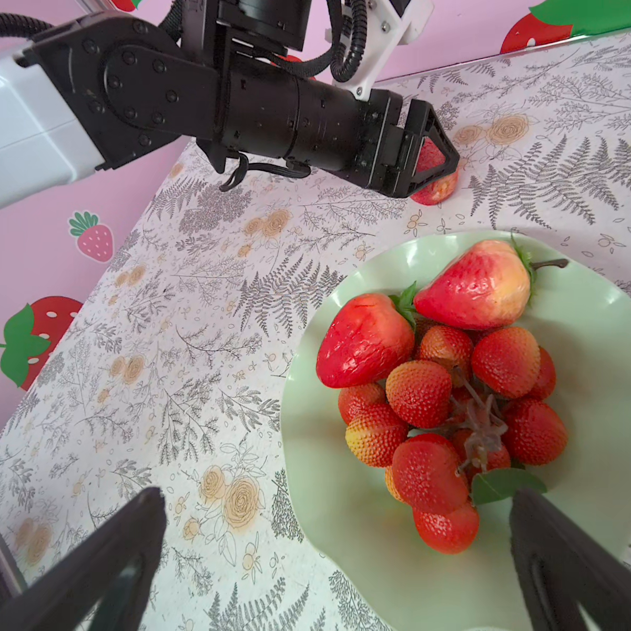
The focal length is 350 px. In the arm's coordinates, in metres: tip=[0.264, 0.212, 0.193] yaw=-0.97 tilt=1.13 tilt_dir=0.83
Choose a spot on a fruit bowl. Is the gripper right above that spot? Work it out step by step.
Fruit bowl: at (611, 480)
Going straight down, the gripper lands at: (441, 537)
Error right in the picture: about 0.088 m
Error up in the picture: about 0.020 m
Picture right, in the arm's axes = (cos(yaw), sin(yaw)) = (cos(-0.97), sin(-0.97)) = (0.565, -0.825)
Picture up, in the arm's axes = (-sin(yaw), cos(yaw)) = (0.825, 0.565)
Move = error right * picture right + error up * picture up = 0.088 * (0.565, -0.825) + 0.020 * (0.825, 0.565) = (0.066, -0.061) m
Target = tip + move = (0.264, 0.212) + (0.066, -0.061) = (0.330, 0.151) m
Distance to move = sqrt(0.066^2 + (-0.061)^2) = 0.090 m
Lined up (within 0.02 m)? 0.090 >= 0.02, so no
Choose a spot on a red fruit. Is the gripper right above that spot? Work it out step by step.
Red fruit: at (506, 353)
Going straight down, the gripper lands at: (441, 537)
Error right in the picture: about 0.056 m
Error up in the picture: about 0.079 m
Picture right, in the arm's axes = (cos(yaw), sin(yaw)) = (cos(-0.97), sin(-0.97)) = (0.565, -0.825)
Picture up, in the arm's axes = (-sin(yaw), cos(yaw)) = (0.825, 0.565)
Move = error right * picture right + error up * picture up = 0.056 * (0.565, -0.825) + 0.079 * (0.825, 0.565) = (0.097, -0.002) m
Target = tip + move = (0.264, 0.212) + (0.097, -0.002) = (0.361, 0.210) m
Distance to move = sqrt(0.097^2 + (-0.002)^2) = 0.097 m
Lined up (within 0.02 m)? 0.097 >= 0.02, so no
